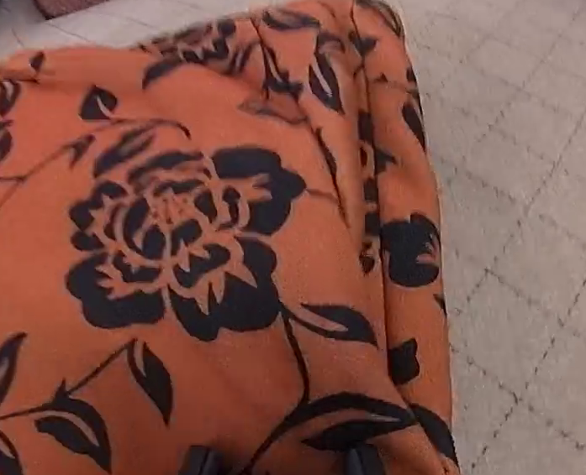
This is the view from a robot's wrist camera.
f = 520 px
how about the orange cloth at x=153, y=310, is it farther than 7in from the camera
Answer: no
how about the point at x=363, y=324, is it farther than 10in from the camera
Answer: no
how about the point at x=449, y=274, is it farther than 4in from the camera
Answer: yes
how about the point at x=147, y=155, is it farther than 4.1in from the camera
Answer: yes
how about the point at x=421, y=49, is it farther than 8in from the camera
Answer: yes
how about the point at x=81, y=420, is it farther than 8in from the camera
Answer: no
